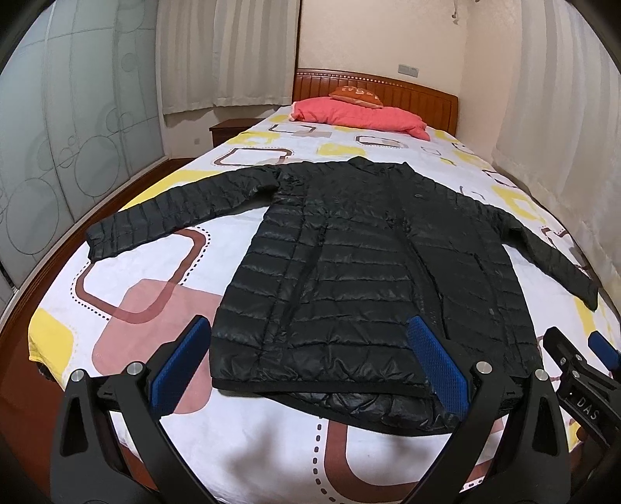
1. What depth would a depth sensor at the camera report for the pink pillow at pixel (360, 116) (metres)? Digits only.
1.30
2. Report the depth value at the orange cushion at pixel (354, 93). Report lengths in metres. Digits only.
1.32
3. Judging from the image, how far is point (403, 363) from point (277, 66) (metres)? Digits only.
2.05
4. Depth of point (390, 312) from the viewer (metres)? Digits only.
0.27
